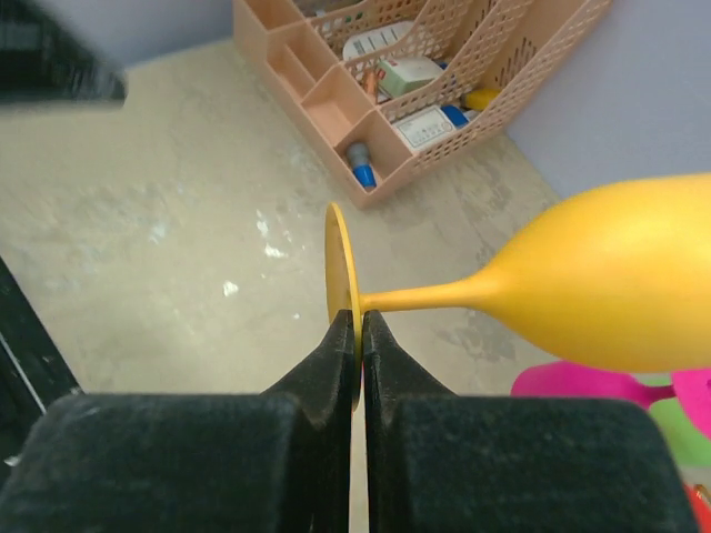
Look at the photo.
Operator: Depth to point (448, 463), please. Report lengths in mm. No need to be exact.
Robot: Around 31 millimeters
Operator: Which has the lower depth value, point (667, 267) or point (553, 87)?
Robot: Point (667, 267)
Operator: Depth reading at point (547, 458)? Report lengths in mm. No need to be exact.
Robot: Around 32 millimeters
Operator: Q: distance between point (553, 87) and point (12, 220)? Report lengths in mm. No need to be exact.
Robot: Around 724 millimeters
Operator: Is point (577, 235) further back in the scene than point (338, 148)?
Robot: No
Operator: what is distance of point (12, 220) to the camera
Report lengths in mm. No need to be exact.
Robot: Around 478 millimeters
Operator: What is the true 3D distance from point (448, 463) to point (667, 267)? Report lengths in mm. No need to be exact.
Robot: Around 134 millimeters
